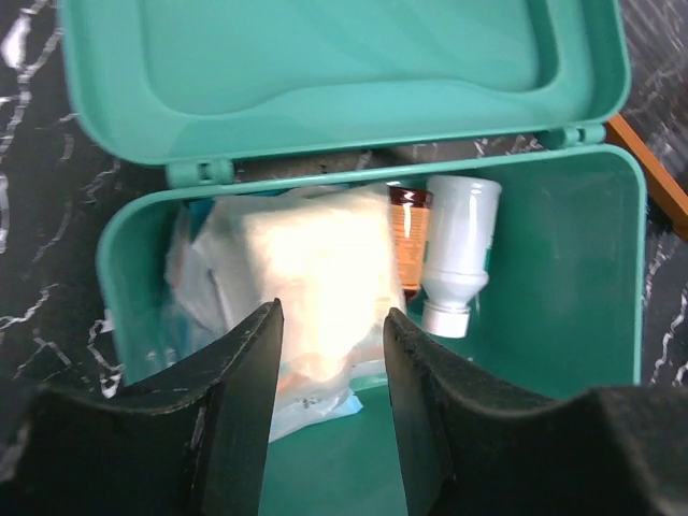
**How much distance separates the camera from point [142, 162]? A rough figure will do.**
5 in.

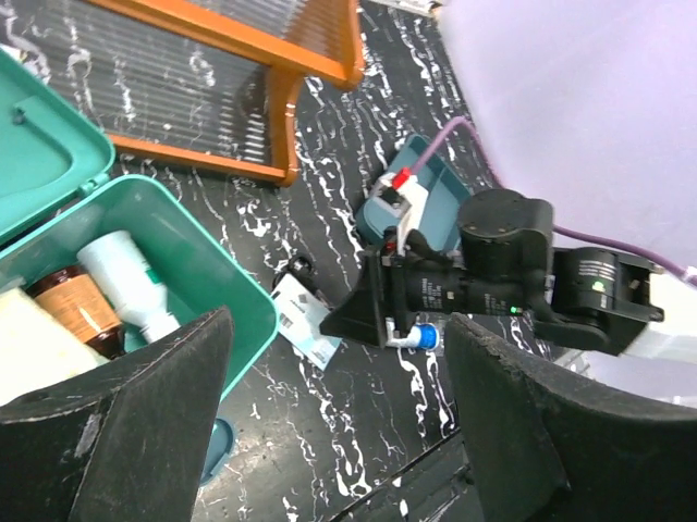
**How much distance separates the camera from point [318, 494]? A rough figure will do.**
17 in.

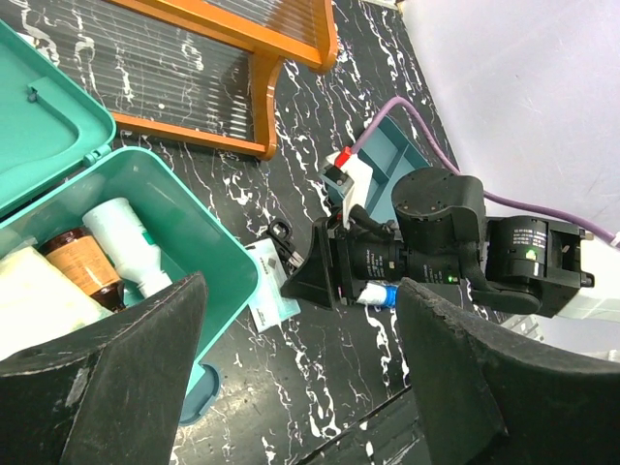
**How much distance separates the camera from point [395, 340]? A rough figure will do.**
22 in.

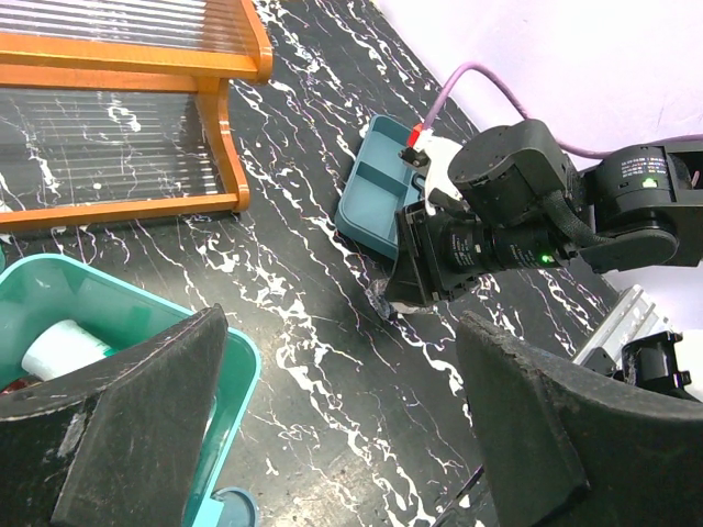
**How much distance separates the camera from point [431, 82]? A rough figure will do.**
30 in.

